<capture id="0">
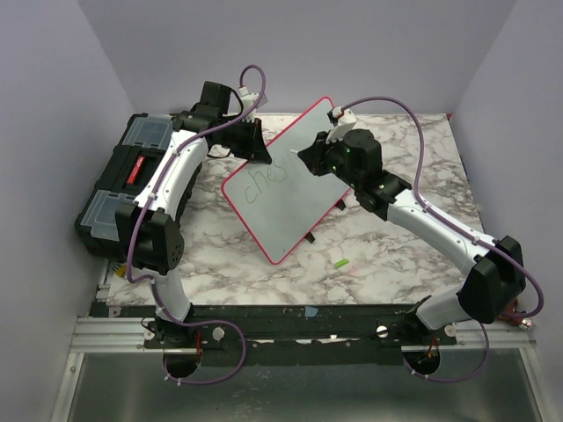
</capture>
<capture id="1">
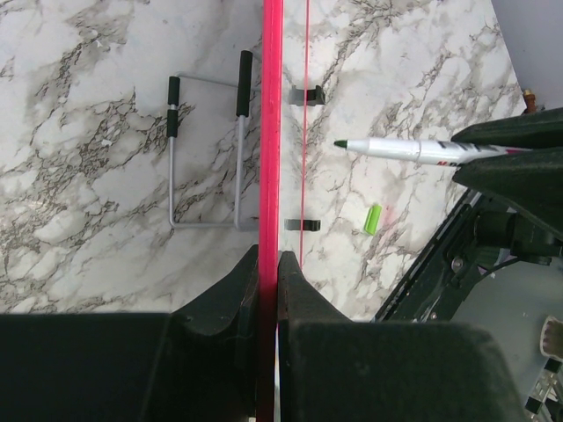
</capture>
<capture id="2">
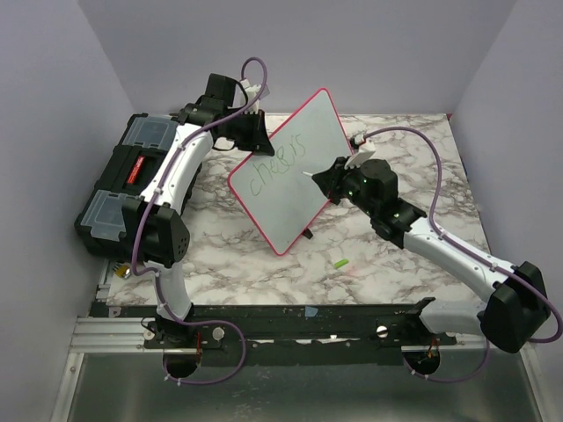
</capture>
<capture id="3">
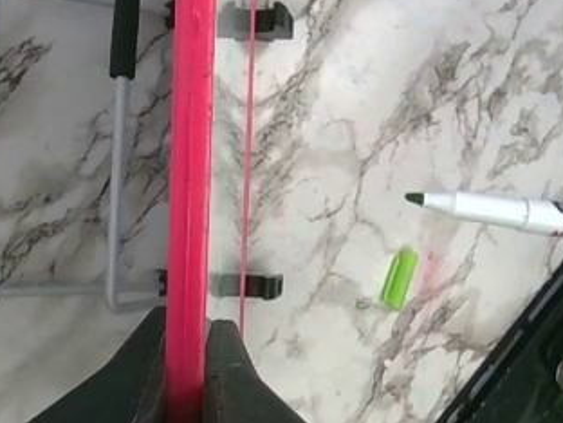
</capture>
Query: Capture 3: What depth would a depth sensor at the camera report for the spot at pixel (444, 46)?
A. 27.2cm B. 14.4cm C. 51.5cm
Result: C.
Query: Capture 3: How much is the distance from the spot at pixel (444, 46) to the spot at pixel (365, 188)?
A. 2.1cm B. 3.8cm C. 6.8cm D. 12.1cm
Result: D.
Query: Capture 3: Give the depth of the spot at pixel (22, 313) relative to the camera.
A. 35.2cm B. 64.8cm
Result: A.
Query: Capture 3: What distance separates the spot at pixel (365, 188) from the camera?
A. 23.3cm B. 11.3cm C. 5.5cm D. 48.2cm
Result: D.
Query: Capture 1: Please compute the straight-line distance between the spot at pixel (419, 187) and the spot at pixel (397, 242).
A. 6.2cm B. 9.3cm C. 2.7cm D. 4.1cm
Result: B.
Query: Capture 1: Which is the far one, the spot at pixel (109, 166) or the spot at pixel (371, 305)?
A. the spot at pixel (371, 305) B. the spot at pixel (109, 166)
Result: A.
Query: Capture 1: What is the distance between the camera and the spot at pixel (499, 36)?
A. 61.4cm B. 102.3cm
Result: A.
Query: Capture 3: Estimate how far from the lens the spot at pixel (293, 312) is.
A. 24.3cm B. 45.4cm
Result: B.
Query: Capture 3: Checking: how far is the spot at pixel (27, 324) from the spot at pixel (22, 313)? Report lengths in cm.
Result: 0.7cm
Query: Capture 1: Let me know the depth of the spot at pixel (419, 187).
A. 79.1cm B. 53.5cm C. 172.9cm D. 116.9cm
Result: B.
